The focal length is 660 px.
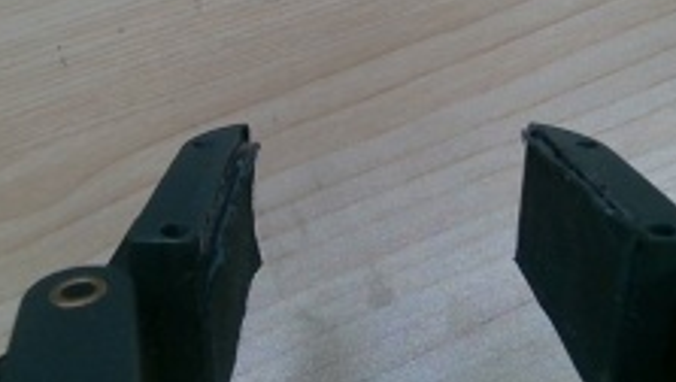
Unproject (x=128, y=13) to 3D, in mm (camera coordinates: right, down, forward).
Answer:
(-63, -54, 194)

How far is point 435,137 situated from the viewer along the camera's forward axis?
0.165 m

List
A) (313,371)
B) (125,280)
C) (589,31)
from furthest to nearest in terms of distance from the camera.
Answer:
(589,31), (313,371), (125,280)

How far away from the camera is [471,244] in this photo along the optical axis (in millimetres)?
153

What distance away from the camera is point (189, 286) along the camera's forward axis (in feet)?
0.243

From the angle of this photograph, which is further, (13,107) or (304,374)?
(13,107)

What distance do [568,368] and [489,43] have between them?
0.277 feet

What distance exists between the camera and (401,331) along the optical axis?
0.146 meters

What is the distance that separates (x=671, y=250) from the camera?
0.073m

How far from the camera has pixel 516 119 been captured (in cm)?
16.5

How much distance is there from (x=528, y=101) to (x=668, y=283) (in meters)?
0.099

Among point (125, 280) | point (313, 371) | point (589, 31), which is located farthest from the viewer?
point (589, 31)

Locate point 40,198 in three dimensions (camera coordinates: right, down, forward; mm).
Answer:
(-78, 2, 171)

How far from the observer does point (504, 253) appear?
0.151 m

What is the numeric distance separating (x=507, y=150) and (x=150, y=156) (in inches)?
3.61

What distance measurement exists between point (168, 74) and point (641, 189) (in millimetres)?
136

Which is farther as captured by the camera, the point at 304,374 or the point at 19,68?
the point at 19,68

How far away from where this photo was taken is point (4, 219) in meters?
0.169

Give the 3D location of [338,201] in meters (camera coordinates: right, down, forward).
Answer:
(0.000, 0.002, 0.161)

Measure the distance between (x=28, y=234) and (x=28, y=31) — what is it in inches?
2.71

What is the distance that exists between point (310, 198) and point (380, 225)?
0.019 meters

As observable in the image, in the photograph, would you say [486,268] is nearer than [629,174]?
No

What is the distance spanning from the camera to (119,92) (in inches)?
7.17
